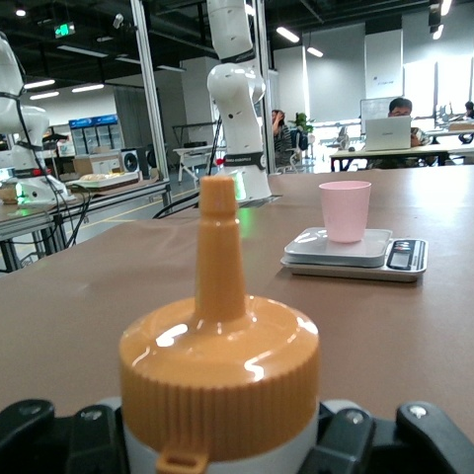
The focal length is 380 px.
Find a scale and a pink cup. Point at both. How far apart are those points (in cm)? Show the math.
Scale: pixel (380, 257), depth ≈ 51.6 cm
Pink cup: pixel (343, 197), depth ≈ 54.2 cm
Gap across the image ≈ 9.4 cm
Depth gap = 54.2 - 51.6 = 2.6 cm
Distance = √(gap across the image² + depth gap²) = √(9.4² + 2.6²) = 9.8 cm
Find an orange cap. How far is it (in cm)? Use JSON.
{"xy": [220, 364], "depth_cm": 8.2}
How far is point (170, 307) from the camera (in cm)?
10.8
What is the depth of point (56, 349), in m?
0.418
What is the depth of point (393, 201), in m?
1.016
